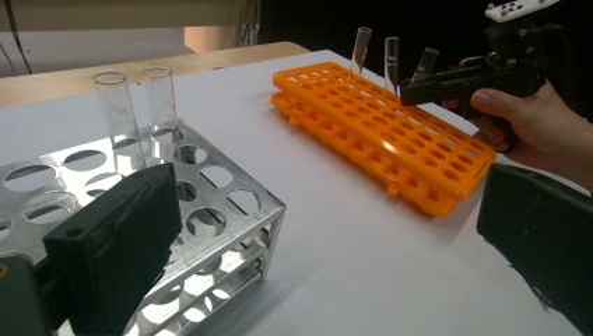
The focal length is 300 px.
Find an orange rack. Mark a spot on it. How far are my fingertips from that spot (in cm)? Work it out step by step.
Where the fingertips would meet: pixel (323, 173), depth: about 11.2 cm
Orange rack: pixel (431, 163), depth: about 28.8 cm
Forward = object depth - fingertip depth = 28.8 - 11.2 = 17.6 cm
Right of the fingertips: about 11.9 cm
Down from the fingertips: about -0.7 cm
Distance = sqrt(forward^2 + right^2 + down^2) = sqrt(17.6^2 + 11.9^2 + (-0.7)^2) = 21.3 cm
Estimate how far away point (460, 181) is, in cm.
26.8
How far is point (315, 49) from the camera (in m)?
1.41
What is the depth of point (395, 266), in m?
0.24
